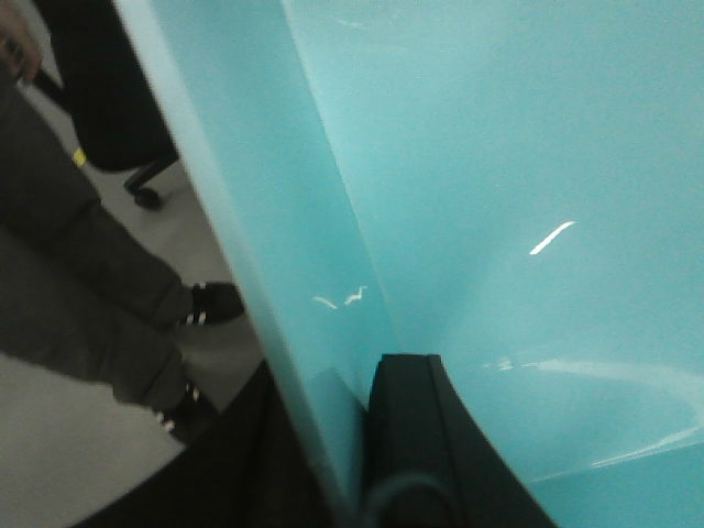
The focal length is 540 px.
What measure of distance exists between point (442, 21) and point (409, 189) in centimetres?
5.4

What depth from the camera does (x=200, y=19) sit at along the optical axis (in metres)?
0.101

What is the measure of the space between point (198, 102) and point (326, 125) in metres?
0.094

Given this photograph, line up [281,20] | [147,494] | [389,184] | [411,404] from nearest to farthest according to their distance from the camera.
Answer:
1. [147,494]
2. [411,404]
3. [281,20]
4. [389,184]

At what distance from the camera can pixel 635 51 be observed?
169mm

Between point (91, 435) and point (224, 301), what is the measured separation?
42.5 cm

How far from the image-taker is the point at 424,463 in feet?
0.257

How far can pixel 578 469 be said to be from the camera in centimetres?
20.9

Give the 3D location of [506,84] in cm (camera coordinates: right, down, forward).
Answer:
(5.3, -5.0, 17.6)

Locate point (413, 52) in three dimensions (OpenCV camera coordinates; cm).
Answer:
(2.3, -5.9, 17.3)

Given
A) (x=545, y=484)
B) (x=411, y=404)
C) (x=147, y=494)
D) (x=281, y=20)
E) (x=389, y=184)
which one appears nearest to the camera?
(x=147, y=494)

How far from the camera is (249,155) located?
105 mm

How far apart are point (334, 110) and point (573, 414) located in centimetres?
14.2

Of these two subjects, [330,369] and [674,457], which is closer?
[330,369]

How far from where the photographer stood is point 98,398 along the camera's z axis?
1303mm

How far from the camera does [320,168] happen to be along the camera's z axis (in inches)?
6.29

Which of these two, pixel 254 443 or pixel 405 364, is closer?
pixel 254 443

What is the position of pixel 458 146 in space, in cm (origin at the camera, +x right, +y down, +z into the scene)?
(4.0, -3.1, 18.3)

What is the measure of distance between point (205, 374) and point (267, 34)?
1.182 metres

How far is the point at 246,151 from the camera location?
0.104 metres

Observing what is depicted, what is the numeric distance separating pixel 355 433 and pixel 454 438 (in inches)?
0.70

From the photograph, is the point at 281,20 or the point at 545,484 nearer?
the point at 281,20

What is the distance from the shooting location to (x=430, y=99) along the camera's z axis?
17.7cm
